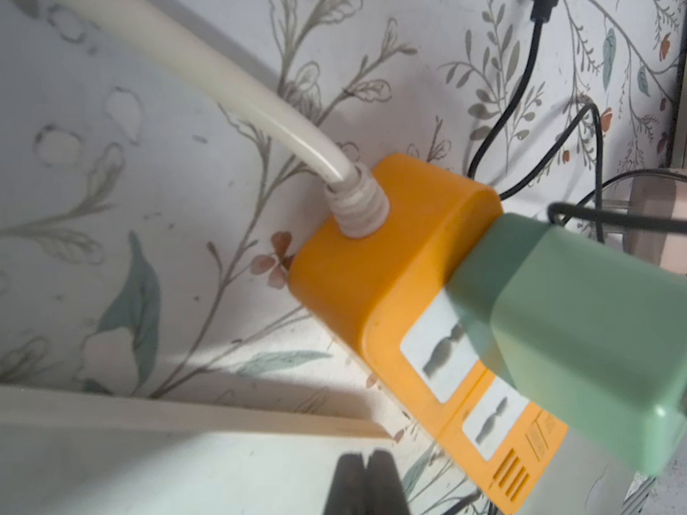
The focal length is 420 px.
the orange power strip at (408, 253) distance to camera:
0.089 meters
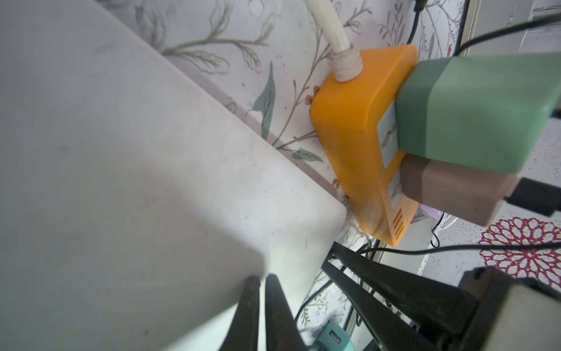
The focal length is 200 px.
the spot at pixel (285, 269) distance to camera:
0.112 meters
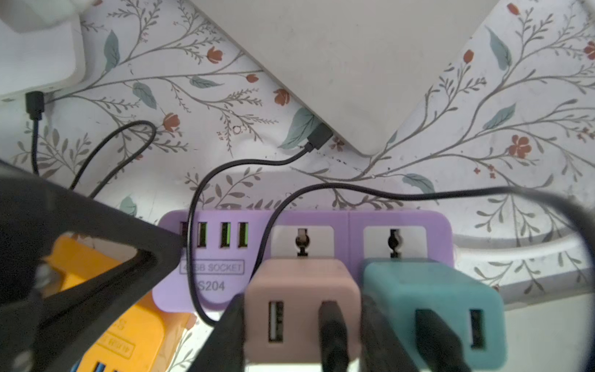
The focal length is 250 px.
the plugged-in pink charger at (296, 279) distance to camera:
0.092 meters
